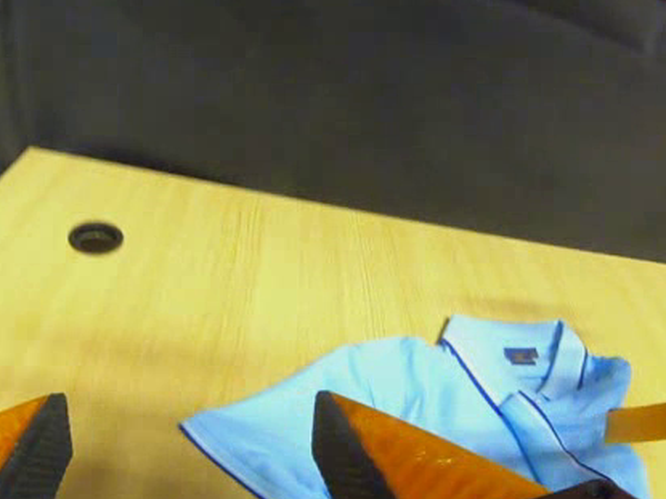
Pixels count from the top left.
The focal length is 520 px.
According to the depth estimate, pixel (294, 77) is four hundred ninety millimetres from the camera.
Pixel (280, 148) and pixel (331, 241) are one hundred twenty-eight millimetres apart.
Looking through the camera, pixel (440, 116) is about five hundred eight millimetres away.
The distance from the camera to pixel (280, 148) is five hundred forty-seven millimetres.
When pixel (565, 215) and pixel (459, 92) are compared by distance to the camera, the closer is pixel (459, 92).
